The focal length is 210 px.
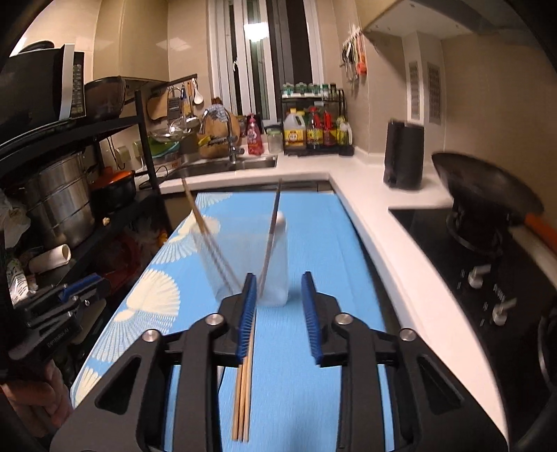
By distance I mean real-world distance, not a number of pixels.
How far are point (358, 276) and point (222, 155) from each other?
1.220 meters

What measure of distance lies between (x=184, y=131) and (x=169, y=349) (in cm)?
144.9

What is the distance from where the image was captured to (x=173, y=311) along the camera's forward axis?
0.359 m

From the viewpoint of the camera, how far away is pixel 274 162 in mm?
1220

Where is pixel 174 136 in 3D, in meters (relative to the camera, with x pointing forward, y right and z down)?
(1.147, -0.655, -0.578)

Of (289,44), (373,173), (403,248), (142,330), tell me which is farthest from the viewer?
(289,44)

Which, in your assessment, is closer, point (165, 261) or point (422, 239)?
point (422, 239)

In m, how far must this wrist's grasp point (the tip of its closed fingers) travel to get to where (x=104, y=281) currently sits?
0.184

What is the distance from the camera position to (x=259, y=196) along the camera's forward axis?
2.484 feet

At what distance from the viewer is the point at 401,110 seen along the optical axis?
797 millimetres

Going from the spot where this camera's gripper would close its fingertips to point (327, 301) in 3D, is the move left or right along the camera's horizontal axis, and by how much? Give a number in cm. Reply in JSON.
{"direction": "right", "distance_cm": 2.1}

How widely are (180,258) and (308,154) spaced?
95.7 cm

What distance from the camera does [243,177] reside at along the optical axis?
0.905 metres

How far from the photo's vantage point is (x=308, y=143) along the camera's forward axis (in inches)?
47.00

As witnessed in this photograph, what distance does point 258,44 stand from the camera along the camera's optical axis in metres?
1.084

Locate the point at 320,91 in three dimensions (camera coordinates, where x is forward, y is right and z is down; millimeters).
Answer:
(1084, 253, -821)

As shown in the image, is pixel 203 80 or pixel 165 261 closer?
pixel 165 261

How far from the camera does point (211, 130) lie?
3.671ft

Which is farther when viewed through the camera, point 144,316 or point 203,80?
point 203,80

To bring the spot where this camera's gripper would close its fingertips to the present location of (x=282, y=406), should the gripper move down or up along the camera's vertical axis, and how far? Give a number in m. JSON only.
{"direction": "down", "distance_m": 0.197}

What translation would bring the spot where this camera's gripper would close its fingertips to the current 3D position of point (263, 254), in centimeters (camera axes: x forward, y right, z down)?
(18.7, -2.4, 0.3)

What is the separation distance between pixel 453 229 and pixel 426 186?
1.183 ft

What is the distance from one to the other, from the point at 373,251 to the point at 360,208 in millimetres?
177

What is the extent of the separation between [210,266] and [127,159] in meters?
1.180

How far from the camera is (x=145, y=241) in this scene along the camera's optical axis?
3.093 ft

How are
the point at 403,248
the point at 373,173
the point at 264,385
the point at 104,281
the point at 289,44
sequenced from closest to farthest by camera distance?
the point at 104,281 → the point at 264,385 → the point at 403,248 → the point at 373,173 → the point at 289,44

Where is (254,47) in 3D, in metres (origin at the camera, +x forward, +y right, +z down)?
(1.097, -0.165, -1.270)
